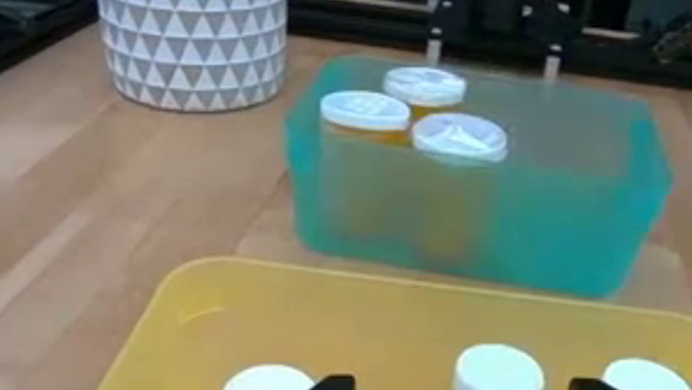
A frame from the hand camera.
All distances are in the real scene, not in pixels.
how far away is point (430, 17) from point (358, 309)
~51 cm
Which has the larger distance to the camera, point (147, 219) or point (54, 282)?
Point (147, 219)
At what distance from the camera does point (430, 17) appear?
~72 cm
